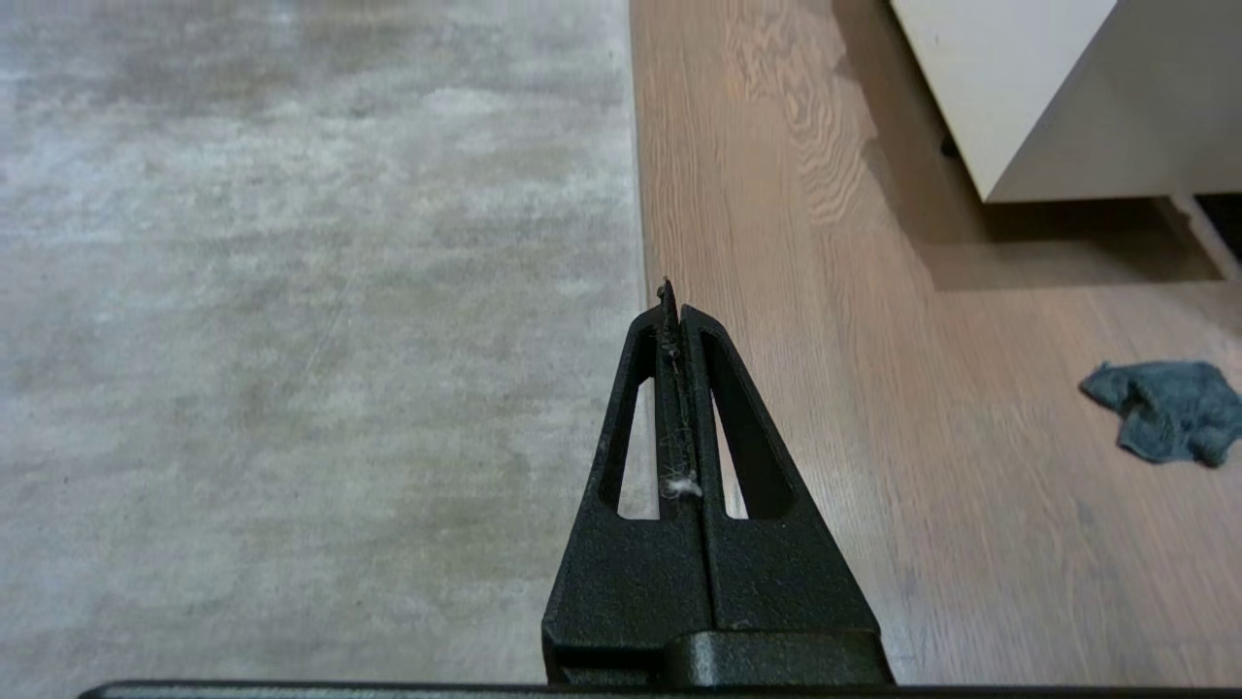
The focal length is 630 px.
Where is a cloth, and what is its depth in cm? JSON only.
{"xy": [1170, 409], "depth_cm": 75.9}
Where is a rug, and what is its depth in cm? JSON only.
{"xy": [292, 339], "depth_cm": 87.8}
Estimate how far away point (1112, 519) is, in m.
0.740
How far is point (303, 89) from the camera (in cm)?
115.0
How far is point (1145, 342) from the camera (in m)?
0.865
